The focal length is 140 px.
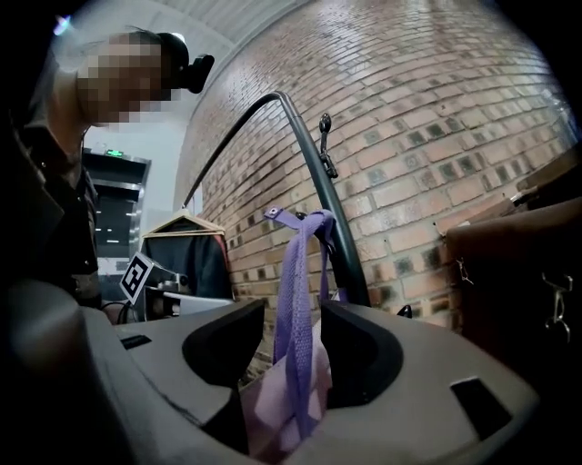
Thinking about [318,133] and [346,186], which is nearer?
[346,186]

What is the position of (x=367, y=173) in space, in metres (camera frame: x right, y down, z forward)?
(0.221, -0.168, 0.348)

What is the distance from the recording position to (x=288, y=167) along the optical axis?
51.6 cm

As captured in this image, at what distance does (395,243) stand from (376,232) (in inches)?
2.31

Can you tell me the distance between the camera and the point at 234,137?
2.677ft

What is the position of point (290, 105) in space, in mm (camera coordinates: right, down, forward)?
(-1, -261, 224)

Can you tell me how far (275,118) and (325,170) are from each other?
65.9cm

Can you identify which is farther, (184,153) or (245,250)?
(184,153)

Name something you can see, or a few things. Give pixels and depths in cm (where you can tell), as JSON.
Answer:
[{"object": "wooden hanger", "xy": [183, 218]}, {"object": "strap", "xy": [296, 299]}, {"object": "small hook", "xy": [325, 146], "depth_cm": 18.2}]

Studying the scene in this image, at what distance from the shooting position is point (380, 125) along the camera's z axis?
318mm

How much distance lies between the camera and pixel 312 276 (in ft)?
1.433

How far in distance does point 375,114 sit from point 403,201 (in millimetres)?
305

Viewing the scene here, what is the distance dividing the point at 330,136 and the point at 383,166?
0.215m

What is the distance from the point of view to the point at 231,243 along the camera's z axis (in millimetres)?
730

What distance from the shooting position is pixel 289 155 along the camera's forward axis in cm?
51.7

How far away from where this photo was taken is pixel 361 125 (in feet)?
1.160

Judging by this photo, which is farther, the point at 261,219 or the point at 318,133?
the point at 261,219

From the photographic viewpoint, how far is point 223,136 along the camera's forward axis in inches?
36.91
